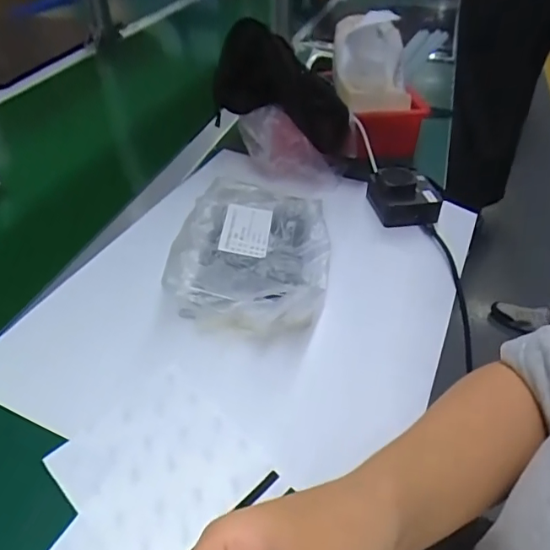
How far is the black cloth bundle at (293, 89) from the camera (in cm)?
64.3
